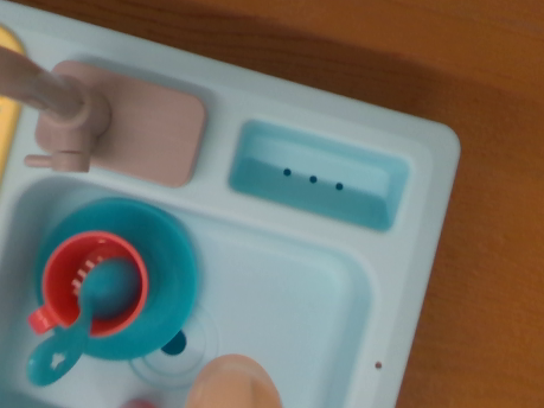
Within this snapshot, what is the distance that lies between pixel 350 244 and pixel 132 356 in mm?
151

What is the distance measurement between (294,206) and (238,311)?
9.1 centimetres

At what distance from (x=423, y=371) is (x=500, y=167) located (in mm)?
144

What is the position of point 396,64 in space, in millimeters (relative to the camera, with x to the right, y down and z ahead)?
(82, -92, 488)

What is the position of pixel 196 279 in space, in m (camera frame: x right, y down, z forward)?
(-0.046, 0.046, 0.439)

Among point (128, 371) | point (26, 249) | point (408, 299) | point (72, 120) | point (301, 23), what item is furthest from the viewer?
point (301, 23)

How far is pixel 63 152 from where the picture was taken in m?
0.339

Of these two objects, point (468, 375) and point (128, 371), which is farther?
point (468, 375)

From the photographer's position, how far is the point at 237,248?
17.74 inches

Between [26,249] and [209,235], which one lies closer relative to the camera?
[26,249]

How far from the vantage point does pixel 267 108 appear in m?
0.389

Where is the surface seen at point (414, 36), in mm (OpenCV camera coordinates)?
(94, -111, 488)

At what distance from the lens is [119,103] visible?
0.371 metres

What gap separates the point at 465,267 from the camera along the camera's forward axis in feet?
1.604

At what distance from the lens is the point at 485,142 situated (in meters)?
0.488

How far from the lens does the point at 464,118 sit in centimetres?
48.8

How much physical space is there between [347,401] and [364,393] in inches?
0.40

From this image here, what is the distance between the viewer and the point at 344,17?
0.487m

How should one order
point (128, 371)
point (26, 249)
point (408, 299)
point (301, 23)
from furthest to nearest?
point (301, 23), point (128, 371), point (26, 249), point (408, 299)

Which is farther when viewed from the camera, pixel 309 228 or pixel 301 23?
pixel 301 23

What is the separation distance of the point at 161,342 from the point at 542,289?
9.91 inches

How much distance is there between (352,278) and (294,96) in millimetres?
115

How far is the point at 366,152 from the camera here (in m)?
0.400
